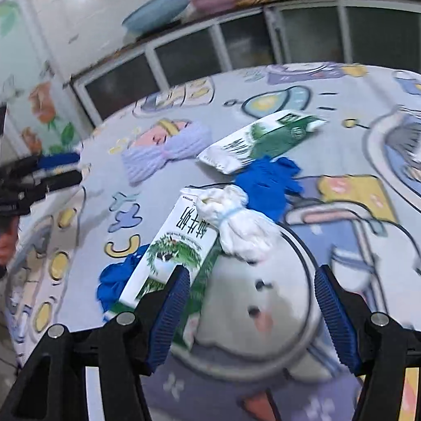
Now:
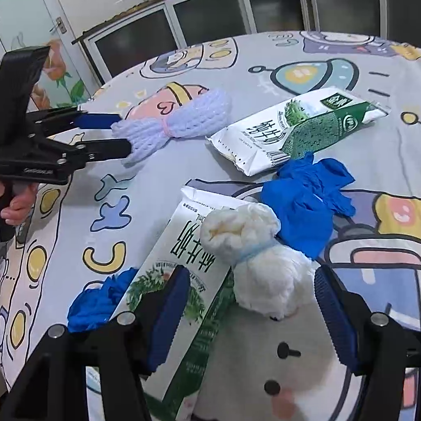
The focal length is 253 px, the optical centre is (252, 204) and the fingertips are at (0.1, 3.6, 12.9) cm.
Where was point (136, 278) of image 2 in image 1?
[150, 247]
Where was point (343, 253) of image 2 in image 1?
[296, 217]
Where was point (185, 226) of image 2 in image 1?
[185, 210]
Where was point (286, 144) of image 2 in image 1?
[252, 152]
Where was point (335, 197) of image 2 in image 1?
[286, 181]
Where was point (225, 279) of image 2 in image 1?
[215, 241]
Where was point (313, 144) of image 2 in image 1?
[272, 151]
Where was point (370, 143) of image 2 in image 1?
[315, 144]
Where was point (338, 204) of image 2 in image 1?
[289, 185]
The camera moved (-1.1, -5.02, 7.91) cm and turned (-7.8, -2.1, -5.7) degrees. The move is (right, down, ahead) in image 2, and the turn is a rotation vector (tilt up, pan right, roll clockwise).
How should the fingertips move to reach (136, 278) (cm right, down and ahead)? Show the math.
In image 1: (150, 247)
Lens distortion: too large to triangulate
Estimated depth ≈ 14.4 cm
Right of the camera ≈ -7.4 cm
Down from the camera ≈ 4.7 cm
Offset = (right, down, depth) - fingertips = (-7.4, 4.7, 14.4) - (0.1, 3.6, 12.9) = (-7.5, 1.1, 1.5) cm
Would the fingertips close on that exact spot? no
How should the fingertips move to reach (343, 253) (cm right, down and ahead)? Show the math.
In image 1: (296, 217)
Lens distortion: small
Without the rotation = (296, 217) rotated by (7.8, 2.1, 5.7) degrees = (306, 187)
Disparity in y = 187 - 253 = -66 px
Pixels from centre = 187 - 204 = -17 px
Depth = (focal length × move down - pixels from centre × move ahead) / disparity = (253 × (-5.02) - (-17) × 7.91) / (-66) = (-1270.06 - (-134.47)) / (-66) = -1135.59 / (-66) = 17.2 cm
Right of the camera ≈ 6.7 cm
Down from the camera ≈ 3.6 cm
Offset = (right, down, depth) - fingertips = (6.7, 3.6, 17.2) - (0.1, 3.6, 12.9) = (6.6, 0.0, 4.3) cm
Would the fingertips close on that exact spot? no
